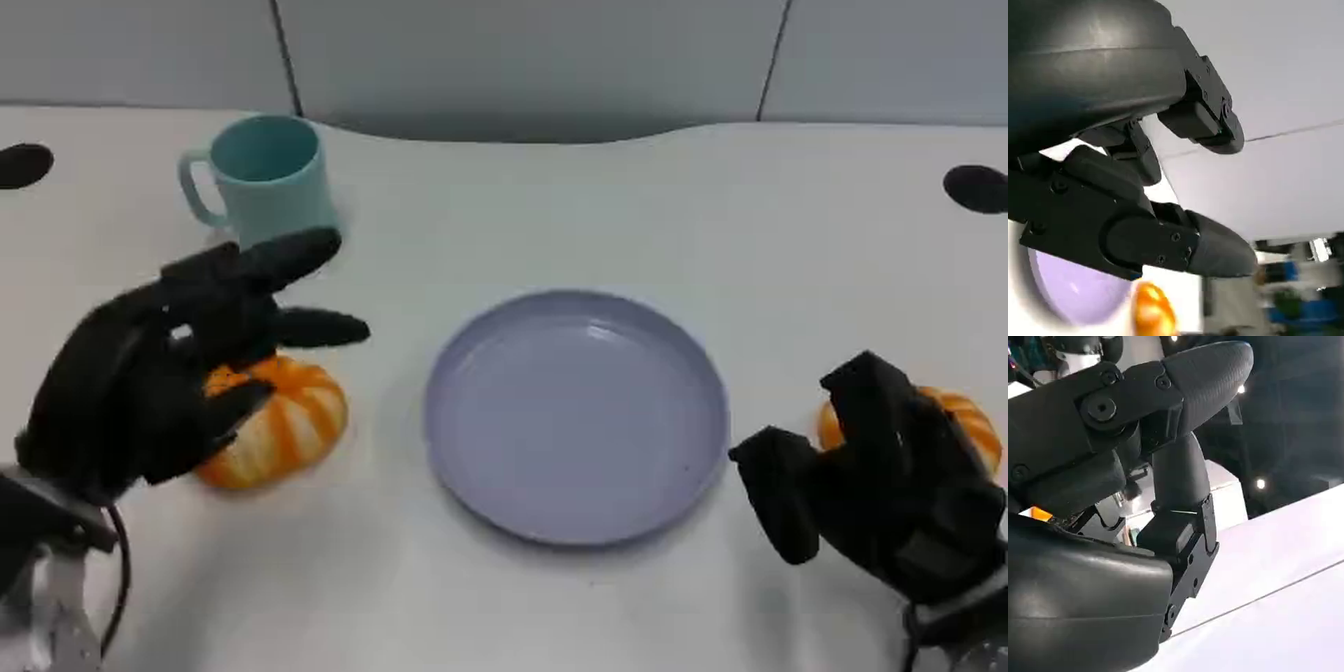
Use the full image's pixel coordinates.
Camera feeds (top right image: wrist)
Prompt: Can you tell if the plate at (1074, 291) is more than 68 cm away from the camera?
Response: nope

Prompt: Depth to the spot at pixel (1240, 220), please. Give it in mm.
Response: 777 mm

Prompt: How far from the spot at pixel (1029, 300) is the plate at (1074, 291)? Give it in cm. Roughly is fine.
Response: 5 cm

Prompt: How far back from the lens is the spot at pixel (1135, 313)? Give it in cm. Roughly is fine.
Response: 41 cm

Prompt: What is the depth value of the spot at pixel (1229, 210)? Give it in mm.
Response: 748 mm

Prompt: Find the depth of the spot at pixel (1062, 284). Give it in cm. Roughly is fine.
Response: 30 cm

